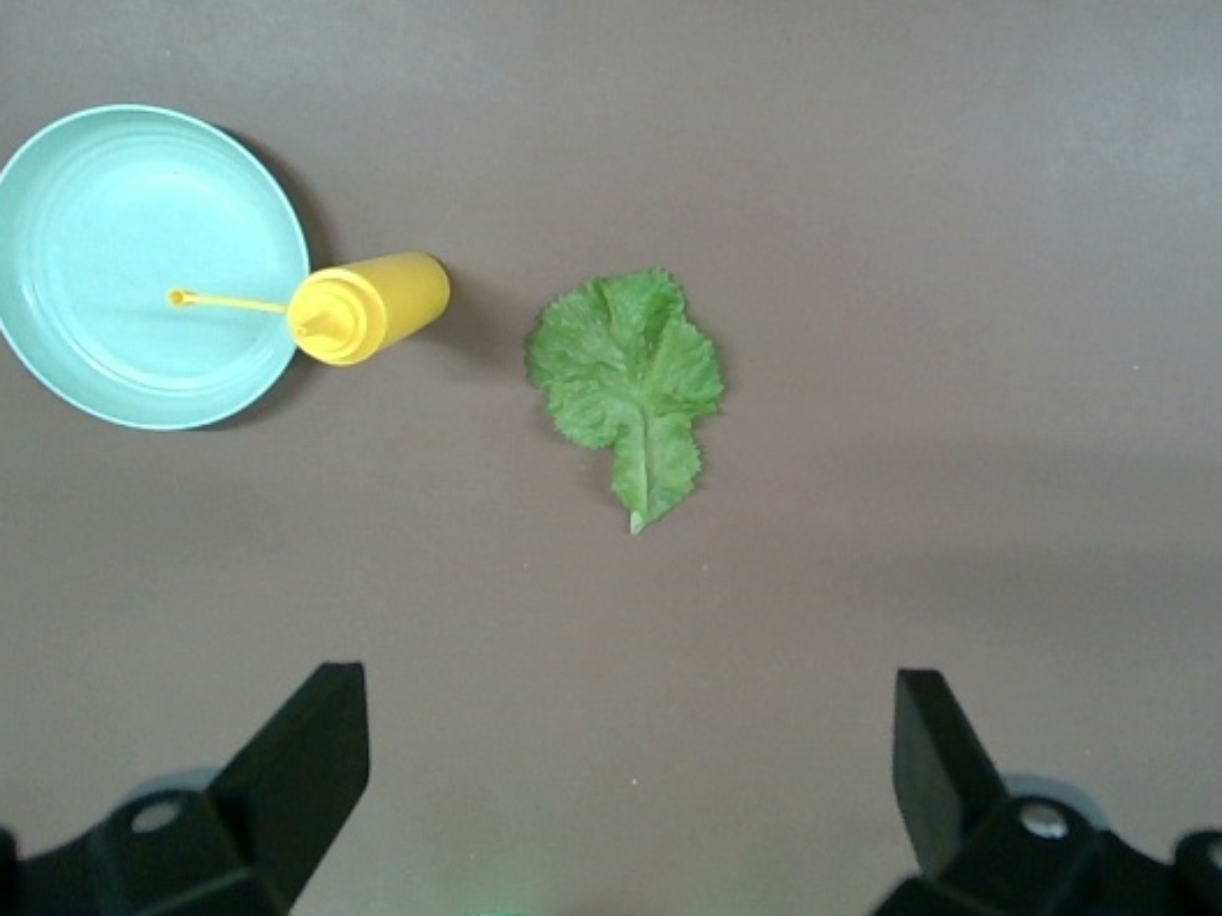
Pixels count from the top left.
Not the length, the width: how wide is the green lettuce leaf in centimeters? No need to be exact. 11
How distant is the green lettuce leaf seen at x=624, y=369 from the plate seen at x=128, y=202 in centimeters? No need to be exact. 33
From where this photo was taken, how far away is the plate in centimeters? No need to be exact. 56
Give me the depth of the green lettuce leaf. Give it in centimeters. No need to be exact. 57
